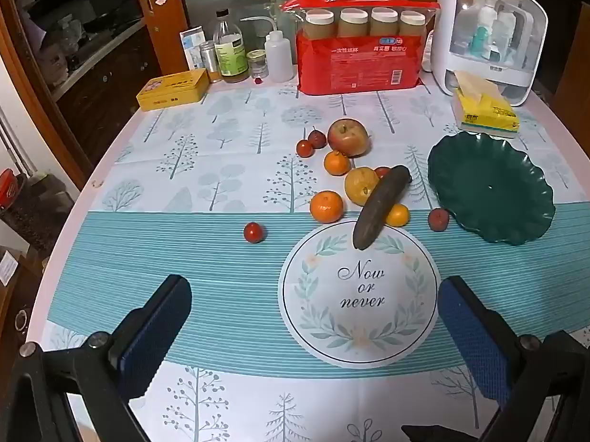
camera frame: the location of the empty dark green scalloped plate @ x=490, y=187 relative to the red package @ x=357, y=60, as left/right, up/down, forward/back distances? 0.203 m right; 0.268 m down; 0.137 m back
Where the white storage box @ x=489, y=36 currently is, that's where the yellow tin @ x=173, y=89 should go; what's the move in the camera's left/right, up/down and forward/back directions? 0.768 m right; 0.117 m up; 0.107 m back
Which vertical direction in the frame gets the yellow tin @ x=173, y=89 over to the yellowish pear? down
